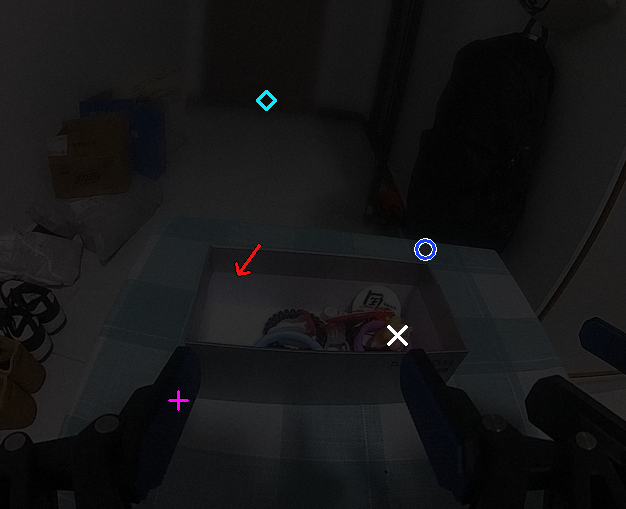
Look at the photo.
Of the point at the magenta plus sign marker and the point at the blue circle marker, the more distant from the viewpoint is the point at the blue circle marker.
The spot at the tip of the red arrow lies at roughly 27.1 cm from the camera.
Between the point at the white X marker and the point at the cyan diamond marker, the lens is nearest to the point at the white X marker.
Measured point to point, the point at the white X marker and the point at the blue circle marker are 18.8 cm apart.
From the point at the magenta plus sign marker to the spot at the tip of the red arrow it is 18.7 cm.
